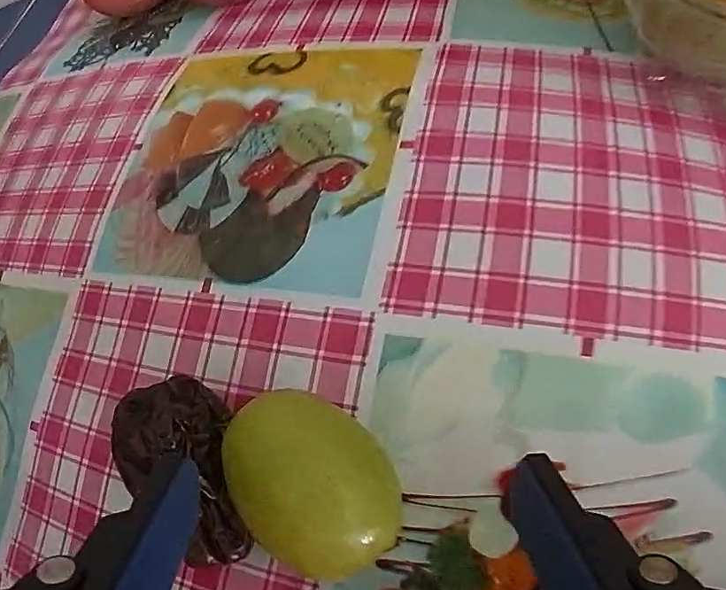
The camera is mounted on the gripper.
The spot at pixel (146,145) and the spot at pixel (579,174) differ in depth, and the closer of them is the spot at pixel (579,174).
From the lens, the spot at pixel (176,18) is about 26.3 centimeters away.
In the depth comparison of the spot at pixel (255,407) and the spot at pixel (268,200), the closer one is the spot at pixel (255,407).
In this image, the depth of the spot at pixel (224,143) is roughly 20.0 centimeters.
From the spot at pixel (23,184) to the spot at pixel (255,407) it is 19.6 centimeters.
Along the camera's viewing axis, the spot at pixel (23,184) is 23.0 centimeters out.
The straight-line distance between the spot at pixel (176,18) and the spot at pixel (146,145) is 10.6 centimeters.
